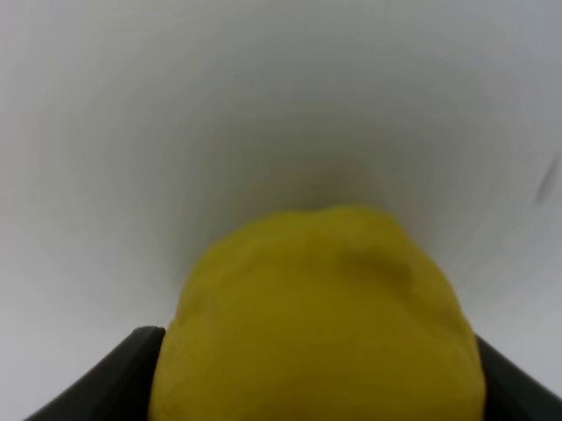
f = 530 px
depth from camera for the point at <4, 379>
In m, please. About 0.179 m.
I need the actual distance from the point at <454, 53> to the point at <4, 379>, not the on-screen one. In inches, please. About 6.8 in.
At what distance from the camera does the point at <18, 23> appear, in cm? About 13.1 cm.
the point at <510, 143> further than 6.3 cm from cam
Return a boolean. True
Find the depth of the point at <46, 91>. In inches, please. About 5.5 in.
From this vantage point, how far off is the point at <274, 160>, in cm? About 14.9 cm.
